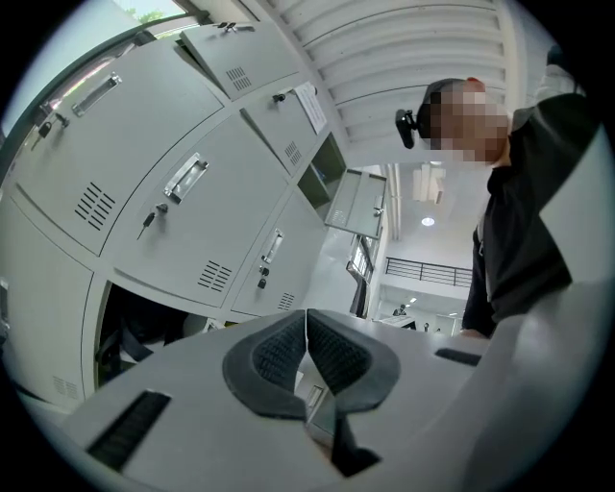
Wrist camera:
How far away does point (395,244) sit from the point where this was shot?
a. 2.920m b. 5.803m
b.
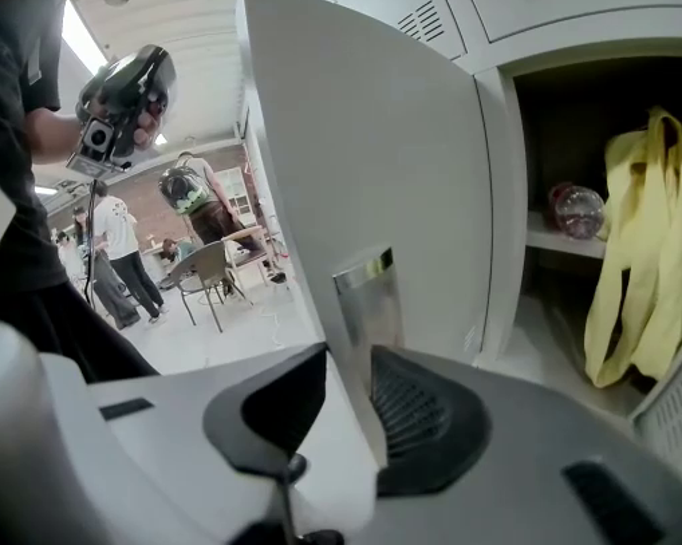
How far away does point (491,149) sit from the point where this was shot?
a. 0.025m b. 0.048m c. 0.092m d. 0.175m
d.
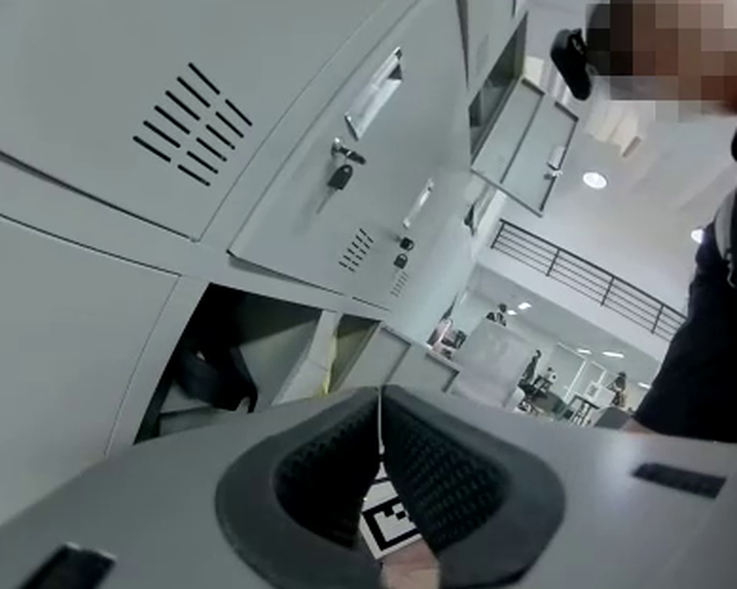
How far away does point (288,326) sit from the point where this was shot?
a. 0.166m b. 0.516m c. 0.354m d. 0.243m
b.
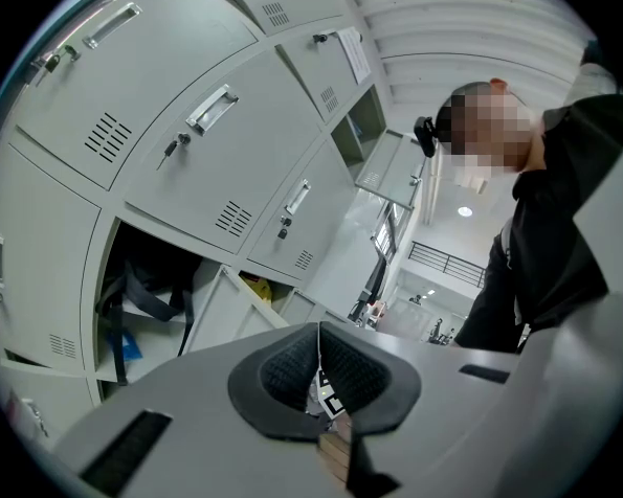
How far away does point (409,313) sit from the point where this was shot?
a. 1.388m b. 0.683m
a.
